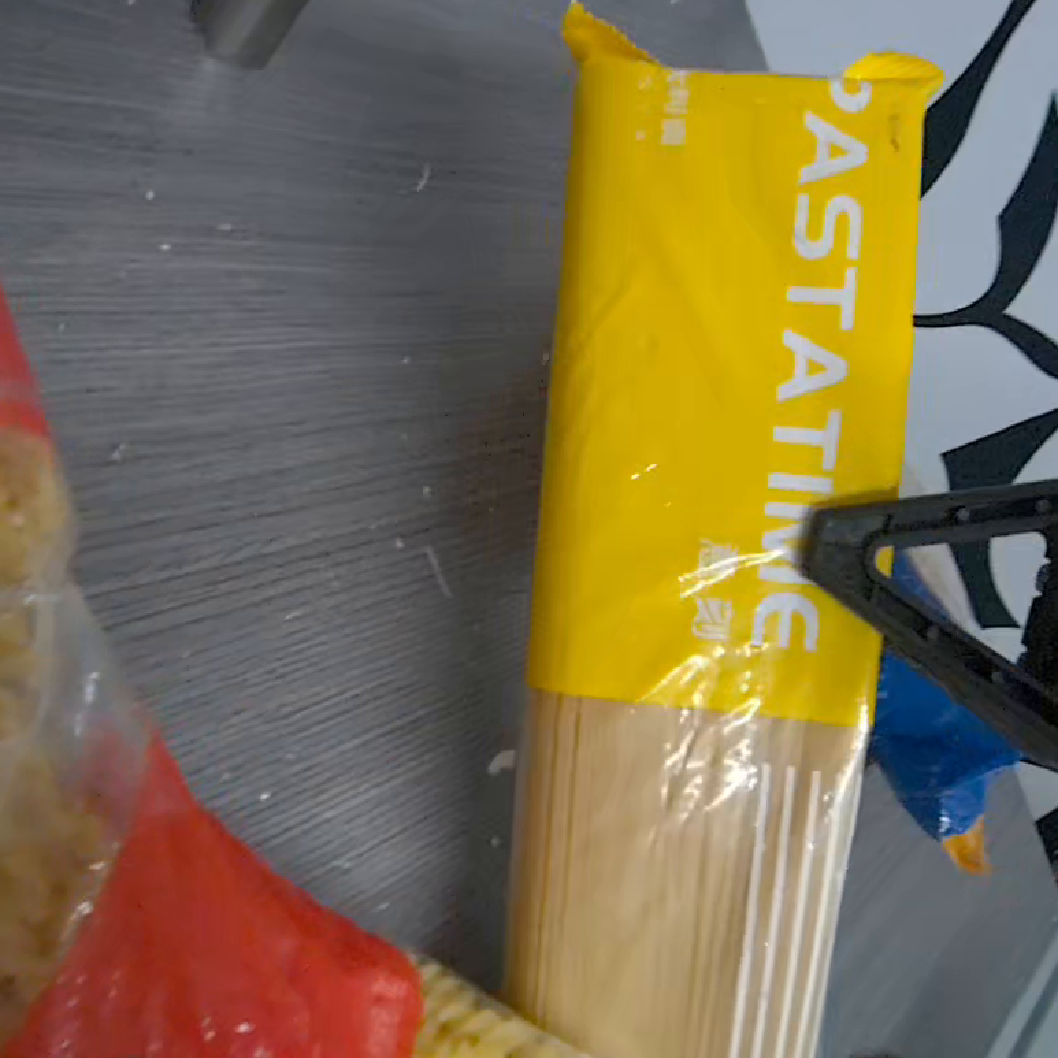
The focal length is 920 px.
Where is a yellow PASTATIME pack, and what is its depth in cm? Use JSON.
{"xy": [739, 231], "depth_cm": 20.9}
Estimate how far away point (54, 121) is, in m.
0.233
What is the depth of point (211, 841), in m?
0.161
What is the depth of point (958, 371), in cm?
59.8
